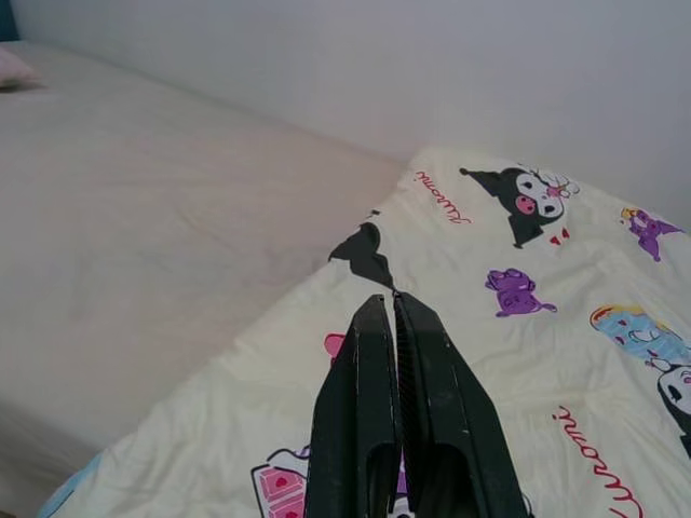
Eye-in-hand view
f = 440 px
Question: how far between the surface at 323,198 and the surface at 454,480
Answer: About 808 millimetres

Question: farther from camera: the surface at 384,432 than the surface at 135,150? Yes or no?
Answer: No

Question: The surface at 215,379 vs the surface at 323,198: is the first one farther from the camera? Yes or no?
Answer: No

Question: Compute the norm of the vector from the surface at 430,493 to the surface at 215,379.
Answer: About 409 millimetres

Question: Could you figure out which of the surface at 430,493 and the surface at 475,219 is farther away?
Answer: The surface at 475,219

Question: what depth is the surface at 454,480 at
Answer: About 69 millimetres

